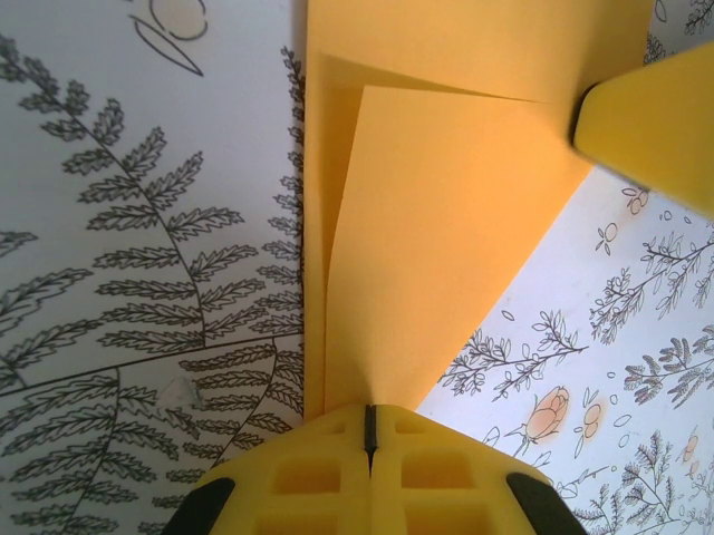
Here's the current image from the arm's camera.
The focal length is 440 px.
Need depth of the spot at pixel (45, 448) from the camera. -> approximately 2.5 inches
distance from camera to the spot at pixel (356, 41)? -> approximately 2.8 inches
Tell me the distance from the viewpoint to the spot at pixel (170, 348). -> approximately 2.8 inches
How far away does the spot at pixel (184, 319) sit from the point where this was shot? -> approximately 2.8 inches
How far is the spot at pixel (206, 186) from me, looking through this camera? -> approximately 2.6 inches
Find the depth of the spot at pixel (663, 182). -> approximately 3.3 inches
